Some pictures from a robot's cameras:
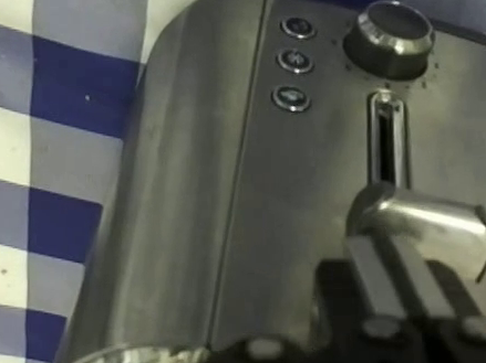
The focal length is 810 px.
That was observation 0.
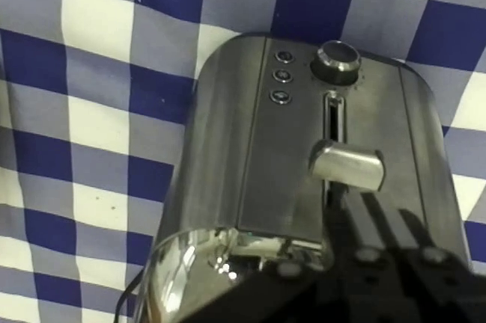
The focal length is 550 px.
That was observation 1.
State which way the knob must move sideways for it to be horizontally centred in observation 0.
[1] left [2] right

[1] left

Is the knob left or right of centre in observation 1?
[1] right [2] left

[1] right

